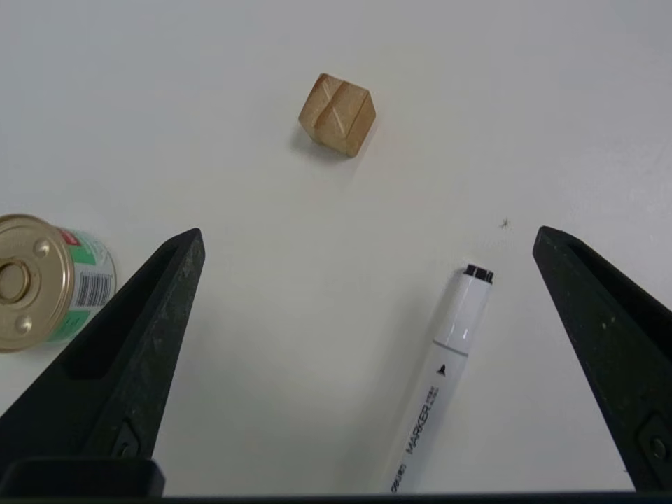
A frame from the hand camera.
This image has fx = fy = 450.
the depth at the tin can near (30, 280)? Roughly is fine.
Answer: approx. 216 mm
Please estimate how far the white marker near (439, 365) lies from the tin can near (30, 280). Roughly is fine.
Answer: approx. 196 mm
Report the depth value at the white marker near (439, 365). Roughly is fine.
Answer: approx. 188 mm
What's the straight distance from pixel (629, 272) over to pixel (358, 257)? Roughly is fine.
Answer: approx. 118 mm
Give an estimate of the distance between pixel (533, 223) and pixel (528, 298). Roughly is fine.
Answer: approx. 34 mm
depth from camera for pixel (528, 298)
Roughly is fine.
Answer: approx. 199 mm
What depth does the camera see pixel (358, 257) at? Roughly is fine.
Answer: approx. 218 mm
Where along the depth axis is pixel (533, 223), counting from the camera? Roughly is fine.
Answer: approx. 202 mm
